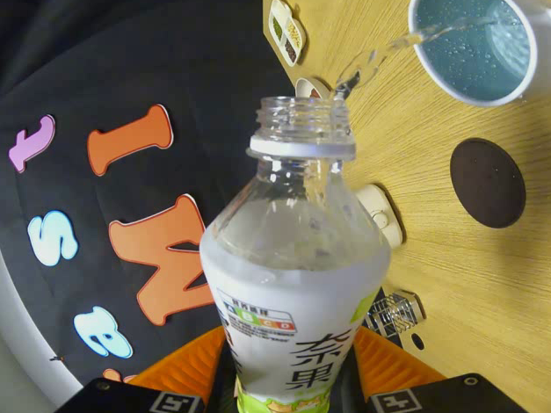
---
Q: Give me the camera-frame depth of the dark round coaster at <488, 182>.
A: 9.3 inches.
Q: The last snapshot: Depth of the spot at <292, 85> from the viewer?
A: 28.2 inches.
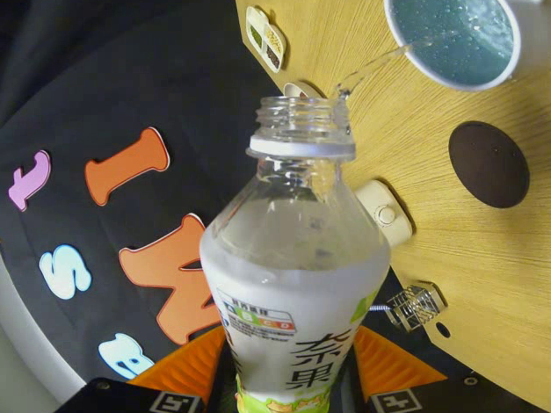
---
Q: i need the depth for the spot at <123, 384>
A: 2.9 inches.
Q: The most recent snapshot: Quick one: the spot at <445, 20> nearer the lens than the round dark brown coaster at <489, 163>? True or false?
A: True.
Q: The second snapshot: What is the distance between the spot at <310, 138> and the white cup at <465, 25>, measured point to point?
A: 6.8 inches.
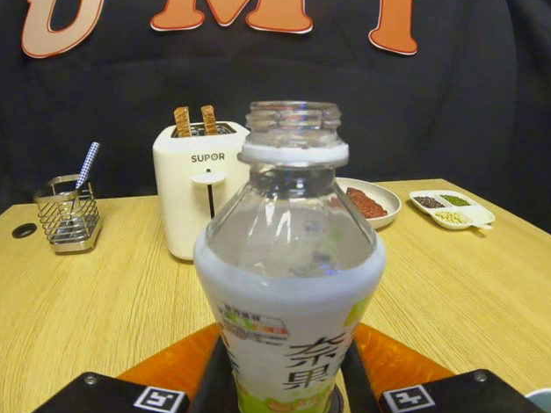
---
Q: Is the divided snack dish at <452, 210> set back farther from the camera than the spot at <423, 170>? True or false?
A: False.
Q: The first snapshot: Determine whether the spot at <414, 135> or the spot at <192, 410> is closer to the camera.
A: The spot at <192, 410>.
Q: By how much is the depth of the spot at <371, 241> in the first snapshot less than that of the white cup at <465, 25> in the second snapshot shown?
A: 1.6 inches.
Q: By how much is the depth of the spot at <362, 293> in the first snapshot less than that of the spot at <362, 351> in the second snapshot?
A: 1.3 inches.
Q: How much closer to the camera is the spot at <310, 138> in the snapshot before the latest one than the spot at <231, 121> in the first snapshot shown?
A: 25.6 inches.
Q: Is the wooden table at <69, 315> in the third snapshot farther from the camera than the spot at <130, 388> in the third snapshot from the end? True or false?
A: True.
